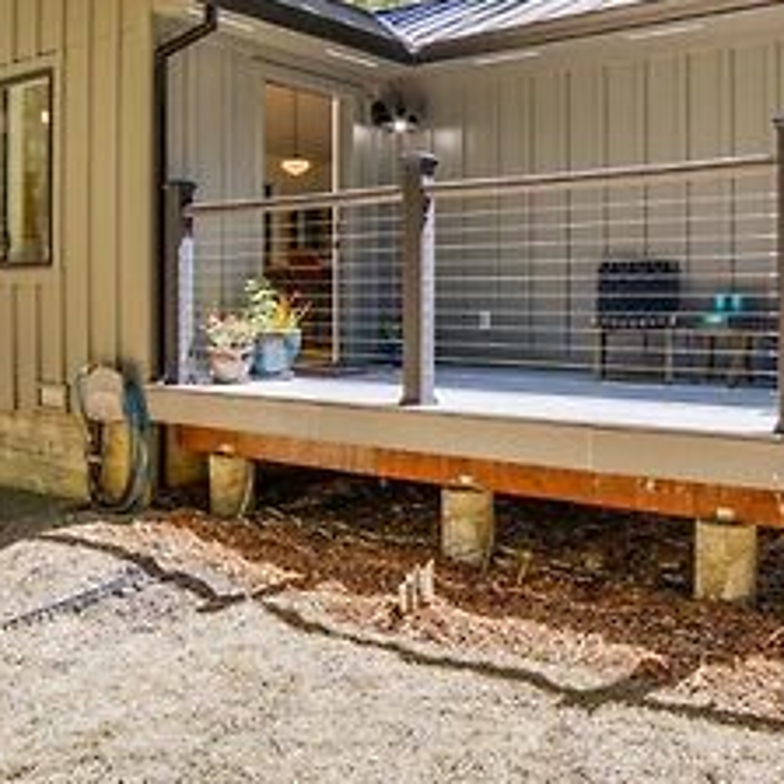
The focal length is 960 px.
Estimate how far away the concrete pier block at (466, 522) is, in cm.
443.4
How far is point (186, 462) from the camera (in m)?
5.422
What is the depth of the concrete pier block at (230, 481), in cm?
521.1
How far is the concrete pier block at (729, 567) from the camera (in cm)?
381.5
